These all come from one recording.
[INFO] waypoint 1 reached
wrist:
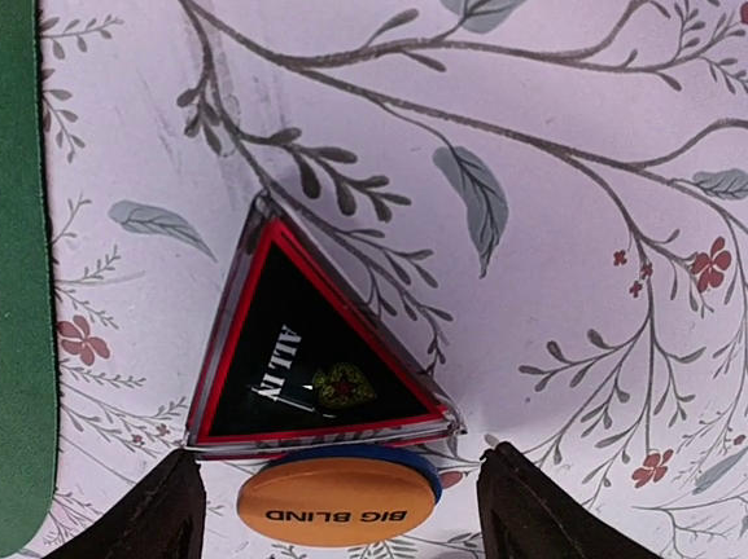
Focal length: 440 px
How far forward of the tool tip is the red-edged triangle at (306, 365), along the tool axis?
About 8 mm.
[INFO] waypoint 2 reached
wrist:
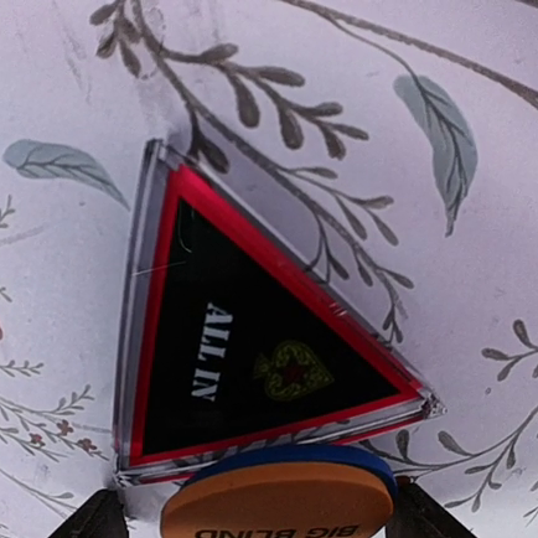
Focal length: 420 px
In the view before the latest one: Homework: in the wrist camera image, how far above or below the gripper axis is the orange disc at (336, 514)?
12 mm down.
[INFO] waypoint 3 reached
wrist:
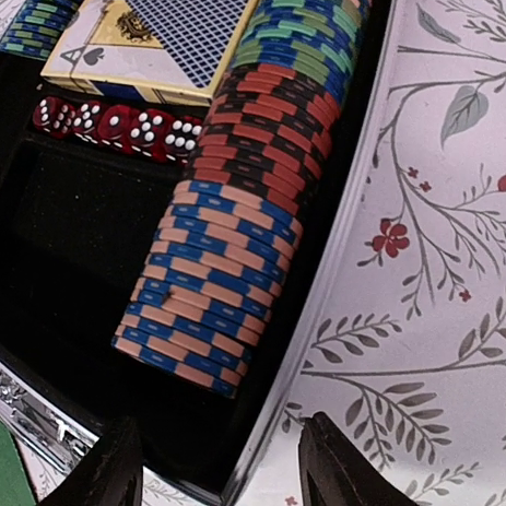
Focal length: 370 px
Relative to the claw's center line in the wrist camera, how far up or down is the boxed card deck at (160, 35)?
105 mm up.
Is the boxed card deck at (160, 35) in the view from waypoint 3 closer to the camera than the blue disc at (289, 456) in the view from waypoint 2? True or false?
False.
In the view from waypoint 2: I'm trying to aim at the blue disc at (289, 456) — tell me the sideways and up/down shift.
6 mm right; 28 mm up.
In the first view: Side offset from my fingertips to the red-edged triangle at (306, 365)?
7 mm left.
